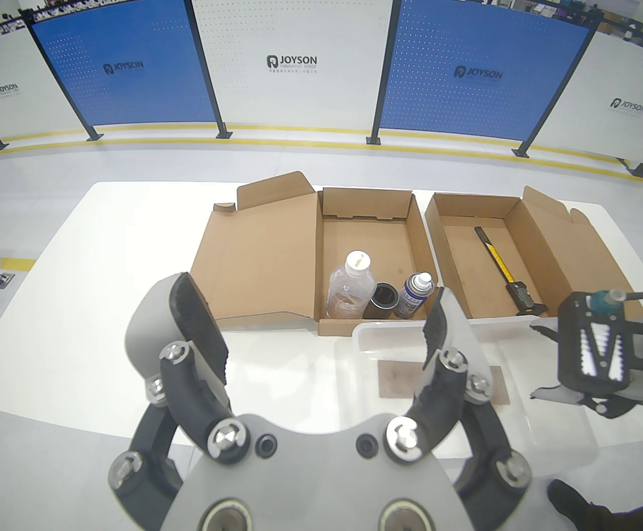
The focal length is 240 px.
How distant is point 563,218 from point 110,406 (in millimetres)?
1043

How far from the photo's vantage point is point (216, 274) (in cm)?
49.2

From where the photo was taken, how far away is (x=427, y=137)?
89.47 inches

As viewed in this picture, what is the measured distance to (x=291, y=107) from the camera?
2.139 metres

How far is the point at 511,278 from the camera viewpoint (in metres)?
0.489

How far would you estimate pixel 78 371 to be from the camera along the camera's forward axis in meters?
0.396

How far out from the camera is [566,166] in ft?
6.732

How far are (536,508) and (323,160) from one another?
2313mm

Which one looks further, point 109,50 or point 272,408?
point 109,50

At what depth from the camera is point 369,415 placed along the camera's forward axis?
36.6 centimetres

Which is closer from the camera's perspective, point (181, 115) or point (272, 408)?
point (272, 408)

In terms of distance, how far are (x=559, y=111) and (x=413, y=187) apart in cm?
151.1

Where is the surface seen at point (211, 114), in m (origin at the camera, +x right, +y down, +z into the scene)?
(-1.007, -1.550, 2.226)

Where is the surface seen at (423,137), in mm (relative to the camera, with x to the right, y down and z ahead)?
(1033, -1348, 2275)

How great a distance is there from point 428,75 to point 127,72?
2552 millimetres

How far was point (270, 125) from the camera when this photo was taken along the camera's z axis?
229.9cm

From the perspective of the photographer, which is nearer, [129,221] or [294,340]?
[294,340]

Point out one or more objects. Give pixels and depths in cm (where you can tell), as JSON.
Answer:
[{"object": "blue spray can", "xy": [414, 293], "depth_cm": 37.5}, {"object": "black can", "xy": [385, 299], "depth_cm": 40.8}, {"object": "clear bottle", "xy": [350, 283]}]
